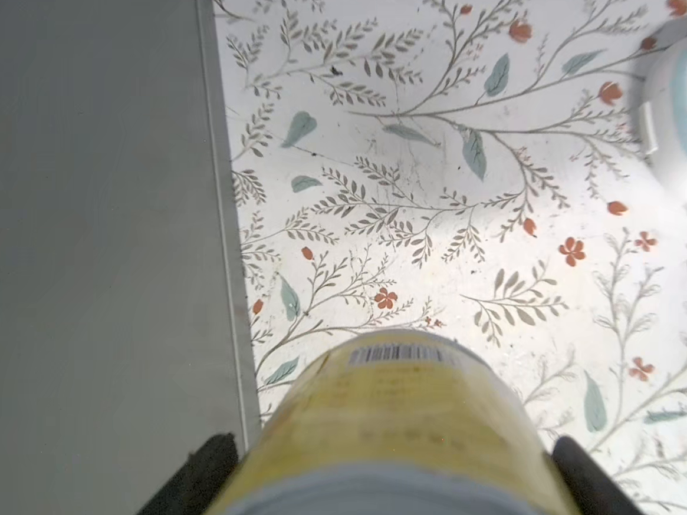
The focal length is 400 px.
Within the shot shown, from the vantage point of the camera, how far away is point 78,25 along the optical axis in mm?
196

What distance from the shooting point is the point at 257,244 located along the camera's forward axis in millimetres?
301

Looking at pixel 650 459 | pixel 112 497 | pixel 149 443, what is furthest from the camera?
pixel 650 459

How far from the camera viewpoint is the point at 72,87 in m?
0.187

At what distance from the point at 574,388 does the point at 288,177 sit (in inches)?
9.35

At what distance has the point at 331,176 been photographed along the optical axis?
290mm

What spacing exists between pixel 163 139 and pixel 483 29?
226mm

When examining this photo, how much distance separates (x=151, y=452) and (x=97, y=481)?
3.0cm

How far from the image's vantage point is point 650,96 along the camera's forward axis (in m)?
0.219

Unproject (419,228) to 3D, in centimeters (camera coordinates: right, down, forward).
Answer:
(5.4, -2.0, 27.2)

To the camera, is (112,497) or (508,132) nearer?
(112,497)

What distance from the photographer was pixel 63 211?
174 mm

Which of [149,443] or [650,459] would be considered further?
[650,459]

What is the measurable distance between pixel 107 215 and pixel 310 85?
168 millimetres

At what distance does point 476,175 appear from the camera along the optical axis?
26.4 cm

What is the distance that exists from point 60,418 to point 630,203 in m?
0.312

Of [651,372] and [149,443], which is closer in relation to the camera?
[149,443]

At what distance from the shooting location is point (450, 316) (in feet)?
0.863

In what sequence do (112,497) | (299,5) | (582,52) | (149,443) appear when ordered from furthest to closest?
(299,5) → (582,52) → (149,443) → (112,497)

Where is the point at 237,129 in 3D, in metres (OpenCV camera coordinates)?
(-0.078, -0.092, 0.311)

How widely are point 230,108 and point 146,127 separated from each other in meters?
0.094

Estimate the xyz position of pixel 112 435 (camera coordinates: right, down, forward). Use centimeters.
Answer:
(-9.3, 6.7, 18.1)

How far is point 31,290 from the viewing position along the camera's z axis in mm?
157
